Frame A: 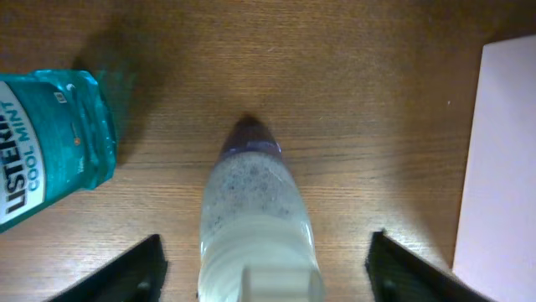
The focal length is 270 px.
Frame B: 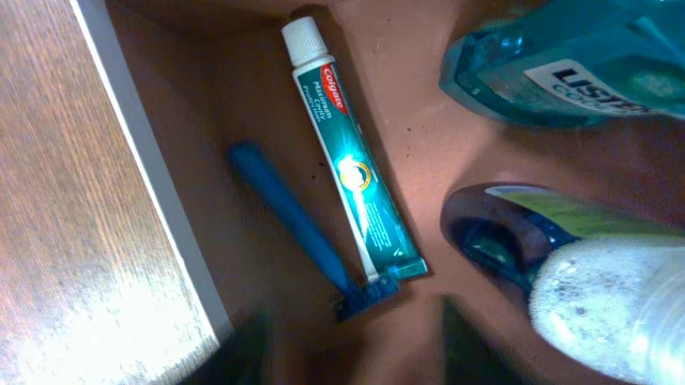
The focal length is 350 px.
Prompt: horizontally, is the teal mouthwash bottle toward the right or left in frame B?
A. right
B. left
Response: A

